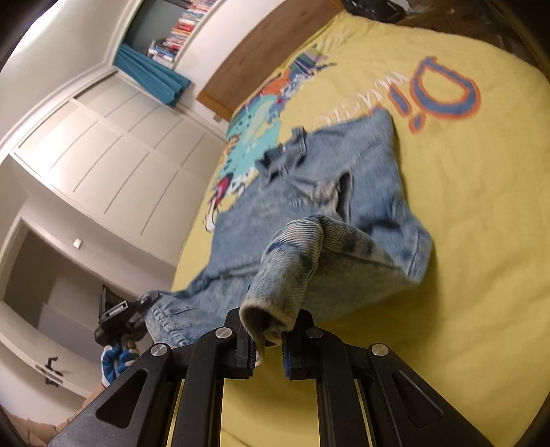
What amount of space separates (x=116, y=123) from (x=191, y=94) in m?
0.797

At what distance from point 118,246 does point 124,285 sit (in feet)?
1.294

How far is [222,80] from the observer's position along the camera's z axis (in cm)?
146.7

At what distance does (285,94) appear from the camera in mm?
1003

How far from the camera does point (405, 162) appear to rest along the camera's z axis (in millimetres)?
224

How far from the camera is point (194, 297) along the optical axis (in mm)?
523

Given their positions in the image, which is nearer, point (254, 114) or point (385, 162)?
point (385, 162)

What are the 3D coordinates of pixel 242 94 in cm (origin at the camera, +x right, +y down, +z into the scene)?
(-24.6, -124.8, 156.6)

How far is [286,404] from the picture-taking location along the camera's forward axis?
0.648 feet

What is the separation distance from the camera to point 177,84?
4.749ft

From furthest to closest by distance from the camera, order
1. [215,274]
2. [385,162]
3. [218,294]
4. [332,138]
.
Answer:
[215,274], [218,294], [332,138], [385,162]

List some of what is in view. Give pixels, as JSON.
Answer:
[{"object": "wooden headboard", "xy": [261, 51]}]

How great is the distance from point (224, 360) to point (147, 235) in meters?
1.421

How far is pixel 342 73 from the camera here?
55.1 centimetres

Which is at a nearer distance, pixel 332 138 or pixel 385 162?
pixel 385 162

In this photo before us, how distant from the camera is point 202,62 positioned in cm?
135.3

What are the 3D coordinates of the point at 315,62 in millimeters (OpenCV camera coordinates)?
(257, -1009, 915)

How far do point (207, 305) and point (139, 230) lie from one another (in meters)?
1.055
